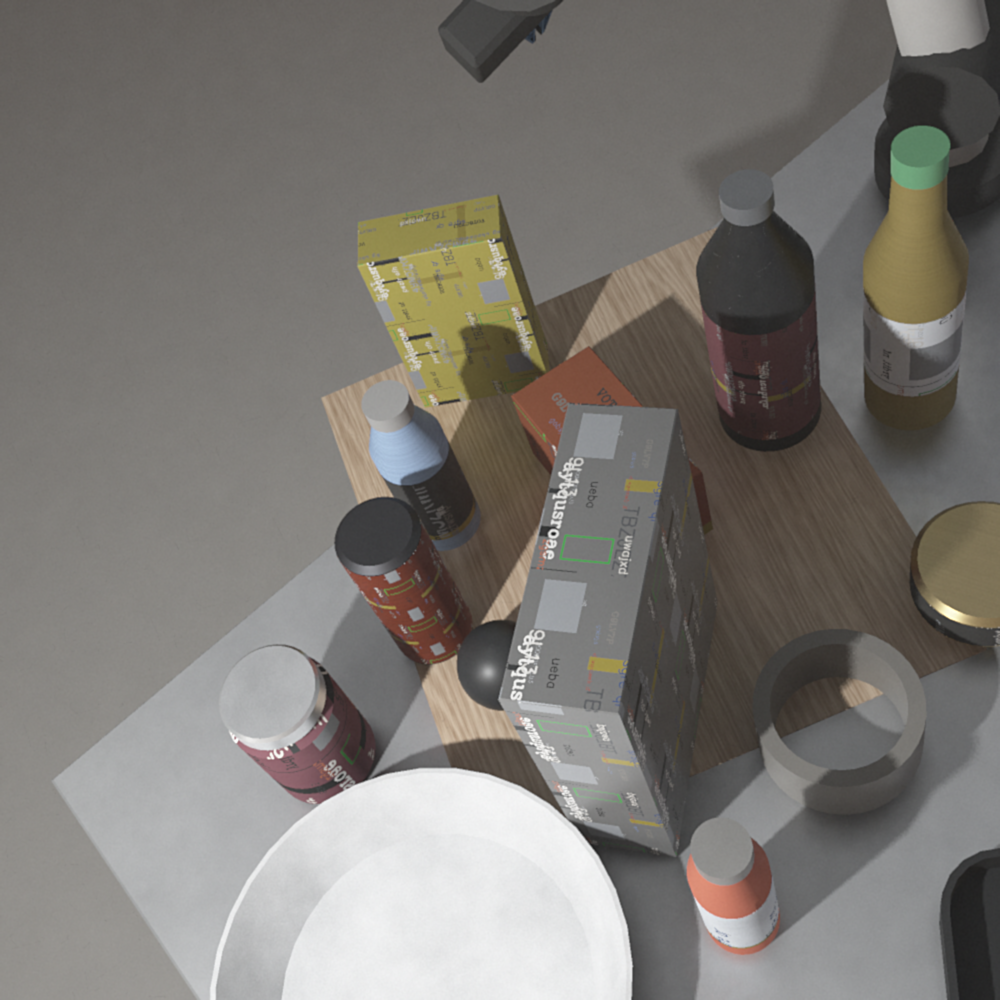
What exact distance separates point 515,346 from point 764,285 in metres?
0.216

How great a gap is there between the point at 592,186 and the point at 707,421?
52.16 inches

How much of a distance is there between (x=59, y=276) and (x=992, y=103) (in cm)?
182.9

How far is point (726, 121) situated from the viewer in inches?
86.88

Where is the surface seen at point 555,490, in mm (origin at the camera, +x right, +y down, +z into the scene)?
(28, -5, 688)

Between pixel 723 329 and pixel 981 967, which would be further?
pixel 723 329

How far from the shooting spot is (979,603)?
80.4cm

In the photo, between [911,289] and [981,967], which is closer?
[981,967]

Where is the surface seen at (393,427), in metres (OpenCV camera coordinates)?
(-0.064, -0.044, 0.836)

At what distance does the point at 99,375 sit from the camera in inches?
87.86

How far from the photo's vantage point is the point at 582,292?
3.398ft

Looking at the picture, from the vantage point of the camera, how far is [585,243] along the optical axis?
7.029ft

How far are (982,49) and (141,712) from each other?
70.8 cm

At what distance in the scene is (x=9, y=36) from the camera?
9.061ft

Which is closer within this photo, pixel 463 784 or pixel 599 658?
pixel 599 658

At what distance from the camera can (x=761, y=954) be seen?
0.767 meters

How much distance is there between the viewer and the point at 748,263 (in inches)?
30.99
